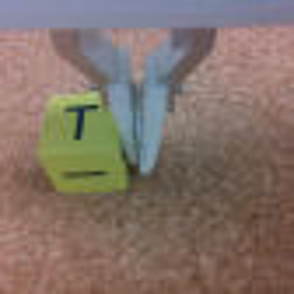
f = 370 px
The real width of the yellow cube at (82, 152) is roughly 3.4 cm.
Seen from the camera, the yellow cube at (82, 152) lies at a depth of 15.8 cm.
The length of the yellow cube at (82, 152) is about 4.9 cm.
